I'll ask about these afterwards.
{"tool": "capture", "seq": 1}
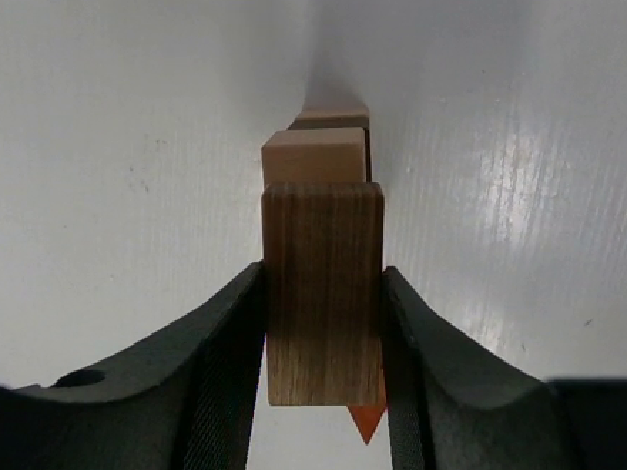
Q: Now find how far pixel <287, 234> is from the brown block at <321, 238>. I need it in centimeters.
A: approx. 0.9 cm
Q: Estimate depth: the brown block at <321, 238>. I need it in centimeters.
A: approx. 14.1 cm
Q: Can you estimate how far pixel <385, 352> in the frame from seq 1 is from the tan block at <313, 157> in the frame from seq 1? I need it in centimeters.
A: approx. 5.8 cm
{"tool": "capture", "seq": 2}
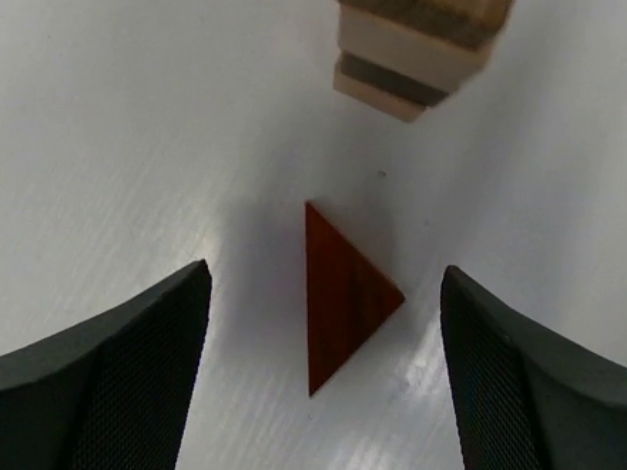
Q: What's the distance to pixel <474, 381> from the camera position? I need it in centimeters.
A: approx. 10.6 cm
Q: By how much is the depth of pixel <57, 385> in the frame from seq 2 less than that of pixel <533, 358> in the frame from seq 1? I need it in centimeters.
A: 19.7 cm
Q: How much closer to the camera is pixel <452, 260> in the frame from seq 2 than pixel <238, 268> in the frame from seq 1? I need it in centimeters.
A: 7.9 cm
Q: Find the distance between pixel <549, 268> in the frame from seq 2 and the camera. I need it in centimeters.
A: approx. 19.3 cm
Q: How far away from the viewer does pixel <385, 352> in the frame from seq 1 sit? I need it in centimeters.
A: approx. 13.4 cm
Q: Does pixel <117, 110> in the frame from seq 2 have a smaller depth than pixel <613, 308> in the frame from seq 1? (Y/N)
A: Y
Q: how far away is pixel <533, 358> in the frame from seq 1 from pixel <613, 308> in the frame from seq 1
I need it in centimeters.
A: approx. 4.5 cm
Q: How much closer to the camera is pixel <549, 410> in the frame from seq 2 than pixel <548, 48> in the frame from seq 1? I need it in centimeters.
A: 15.8 cm
